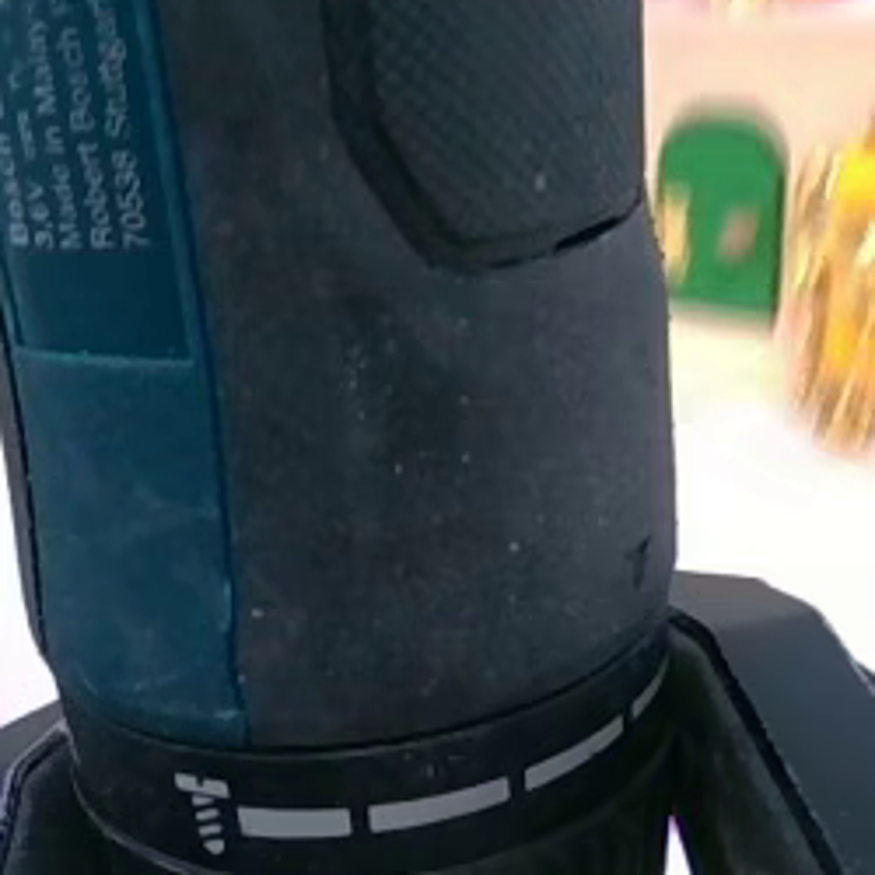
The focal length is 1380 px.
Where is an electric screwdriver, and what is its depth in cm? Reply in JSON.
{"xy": [278, 50], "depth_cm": 5.8}
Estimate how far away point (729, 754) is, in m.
0.07
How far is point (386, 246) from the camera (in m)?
0.06
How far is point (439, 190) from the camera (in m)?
0.06
